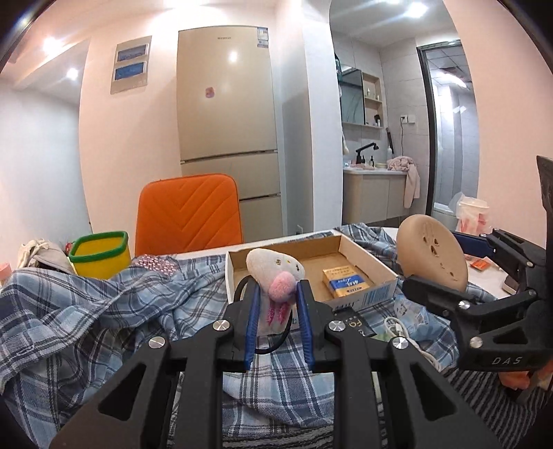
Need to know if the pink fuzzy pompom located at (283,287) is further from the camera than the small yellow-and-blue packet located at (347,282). no
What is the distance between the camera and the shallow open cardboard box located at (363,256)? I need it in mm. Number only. 361
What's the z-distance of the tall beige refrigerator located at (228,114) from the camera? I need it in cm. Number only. 95.5
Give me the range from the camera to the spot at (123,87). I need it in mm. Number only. 1017
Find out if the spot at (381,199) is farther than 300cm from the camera no
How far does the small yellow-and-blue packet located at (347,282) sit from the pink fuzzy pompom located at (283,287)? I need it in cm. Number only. 23.4
